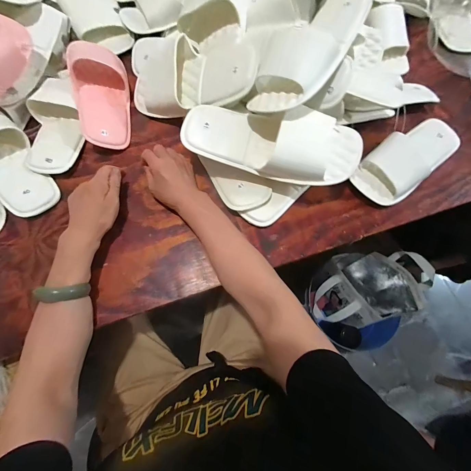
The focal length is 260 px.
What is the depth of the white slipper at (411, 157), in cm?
47.0
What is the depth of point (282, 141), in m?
0.368
